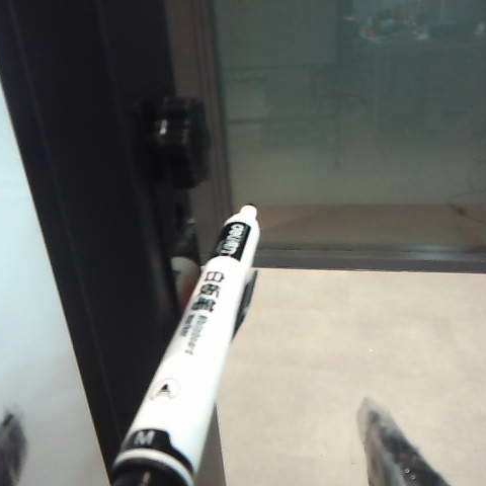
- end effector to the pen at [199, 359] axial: 20 mm
